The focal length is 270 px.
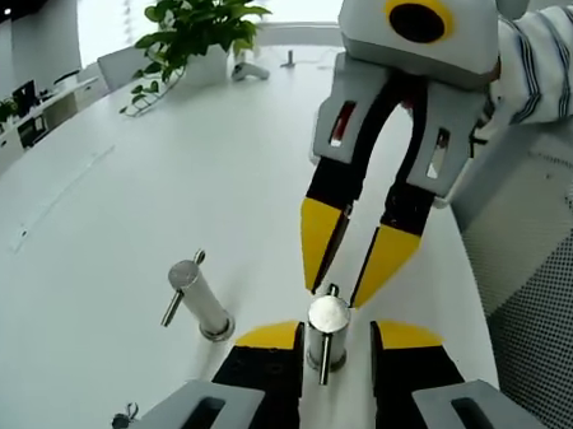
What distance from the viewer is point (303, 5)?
1.823 m

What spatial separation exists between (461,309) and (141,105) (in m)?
0.837

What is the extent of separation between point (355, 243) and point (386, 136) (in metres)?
0.245

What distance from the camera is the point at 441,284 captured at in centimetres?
19.1

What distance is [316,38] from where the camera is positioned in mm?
1970

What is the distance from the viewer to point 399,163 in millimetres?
336

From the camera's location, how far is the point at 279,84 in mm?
684

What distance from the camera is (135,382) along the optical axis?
14.4 centimetres

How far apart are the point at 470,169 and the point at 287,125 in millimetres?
303

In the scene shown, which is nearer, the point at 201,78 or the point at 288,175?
the point at 288,175

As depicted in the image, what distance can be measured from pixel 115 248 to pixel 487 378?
34.8 cm

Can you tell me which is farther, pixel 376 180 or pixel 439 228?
pixel 376 180

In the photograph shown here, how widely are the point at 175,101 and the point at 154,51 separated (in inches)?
8.61

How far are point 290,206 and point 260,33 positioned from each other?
7.915 feet

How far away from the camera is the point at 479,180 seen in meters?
0.242

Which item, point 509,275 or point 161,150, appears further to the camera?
point 161,150

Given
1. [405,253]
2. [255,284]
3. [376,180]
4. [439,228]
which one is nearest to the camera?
[405,253]

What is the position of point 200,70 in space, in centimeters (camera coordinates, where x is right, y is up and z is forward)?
(-27.3, 41.9, 70.0)

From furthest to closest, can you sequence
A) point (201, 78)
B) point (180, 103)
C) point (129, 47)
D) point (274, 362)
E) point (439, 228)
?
point (129, 47)
point (201, 78)
point (180, 103)
point (439, 228)
point (274, 362)

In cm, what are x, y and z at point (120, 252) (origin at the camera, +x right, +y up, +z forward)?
(-17.4, -4.0, 24.1)

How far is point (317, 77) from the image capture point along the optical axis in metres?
0.742

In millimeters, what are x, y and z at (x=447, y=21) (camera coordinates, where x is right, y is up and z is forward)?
(55, 72, 67)

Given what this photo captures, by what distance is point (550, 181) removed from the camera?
0.541 feet
